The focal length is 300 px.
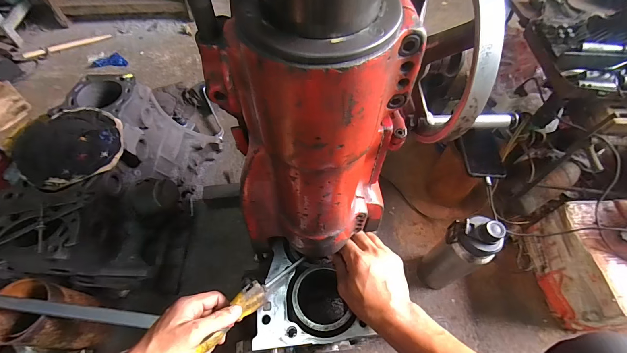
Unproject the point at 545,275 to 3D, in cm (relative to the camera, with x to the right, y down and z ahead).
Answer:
(51.7, 22.0, 66.4)

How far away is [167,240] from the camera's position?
2.259 feet

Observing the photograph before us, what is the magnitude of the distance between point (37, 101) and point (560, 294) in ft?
4.930

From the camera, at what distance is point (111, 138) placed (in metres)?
0.564

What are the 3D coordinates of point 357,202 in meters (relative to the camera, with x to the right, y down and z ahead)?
(0.052, 0.030, 0.354)

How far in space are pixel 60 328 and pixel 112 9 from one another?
114.6 cm

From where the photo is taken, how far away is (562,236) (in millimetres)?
621

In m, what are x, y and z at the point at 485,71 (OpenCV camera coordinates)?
(0.122, -0.074, 0.213)

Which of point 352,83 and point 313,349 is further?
point 313,349

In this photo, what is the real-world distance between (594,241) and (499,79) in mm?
529

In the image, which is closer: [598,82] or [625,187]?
[598,82]

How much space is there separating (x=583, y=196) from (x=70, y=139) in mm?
1181

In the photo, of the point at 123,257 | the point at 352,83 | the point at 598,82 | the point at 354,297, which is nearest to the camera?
the point at 352,83

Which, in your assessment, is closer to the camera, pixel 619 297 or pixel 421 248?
pixel 619 297

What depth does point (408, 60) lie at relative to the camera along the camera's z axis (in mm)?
175

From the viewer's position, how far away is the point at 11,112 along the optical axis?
0.943m

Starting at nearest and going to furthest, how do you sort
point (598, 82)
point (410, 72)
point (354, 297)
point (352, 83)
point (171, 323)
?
1. point (352, 83)
2. point (410, 72)
3. point (171, 323)
4. point (354, 297)
5. point (598, 82)

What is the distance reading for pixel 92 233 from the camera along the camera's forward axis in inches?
20.45

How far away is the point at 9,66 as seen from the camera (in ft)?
3.368

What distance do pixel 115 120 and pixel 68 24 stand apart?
91.3 cm

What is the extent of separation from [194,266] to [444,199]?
24.87 inches

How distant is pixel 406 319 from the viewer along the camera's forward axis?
1.127 ft

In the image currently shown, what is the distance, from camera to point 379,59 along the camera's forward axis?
150mm
